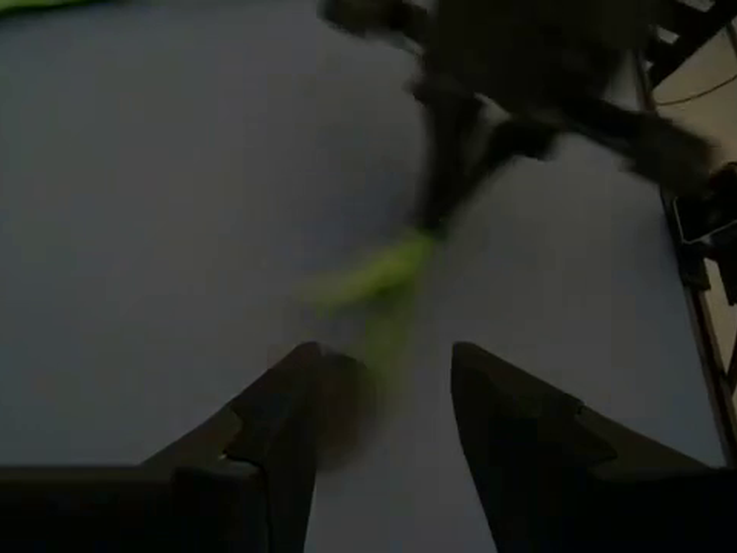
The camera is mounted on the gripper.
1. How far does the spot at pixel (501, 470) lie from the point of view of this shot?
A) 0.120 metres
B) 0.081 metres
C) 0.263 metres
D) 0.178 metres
B
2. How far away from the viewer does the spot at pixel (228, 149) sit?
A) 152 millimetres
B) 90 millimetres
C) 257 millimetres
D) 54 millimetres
C
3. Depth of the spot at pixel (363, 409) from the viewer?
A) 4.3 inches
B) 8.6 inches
B
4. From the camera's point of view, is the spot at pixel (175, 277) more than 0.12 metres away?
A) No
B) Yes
B
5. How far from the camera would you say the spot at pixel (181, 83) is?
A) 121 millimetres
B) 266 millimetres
B
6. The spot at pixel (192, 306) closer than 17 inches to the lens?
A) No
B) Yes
B
